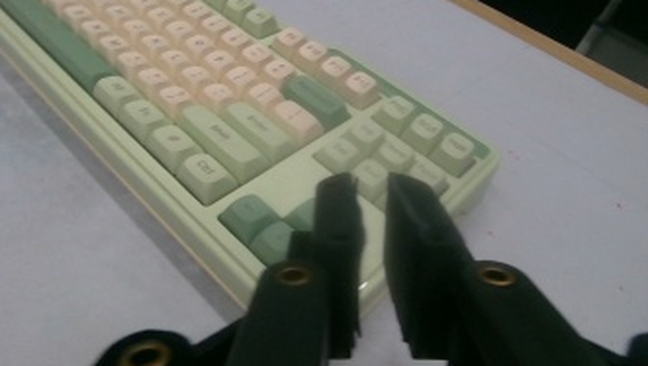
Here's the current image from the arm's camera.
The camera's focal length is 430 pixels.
How far does the camera sit from the spot at pixel (621, 316)? -> Close to 208 mm.
How far does the camera sit from the spot at pixel (449, 89)? -> Close to 329 mm.
How far does the camera sit from the arrow keys near (259, 224)? -> Close to 171 mm.
How far does the camera sit from the spot at pixel (149, 181)? -> Close to 187 mm.
How far does the camera sit from the spot at pixel (443, 4)? -> Close to 444 mm.
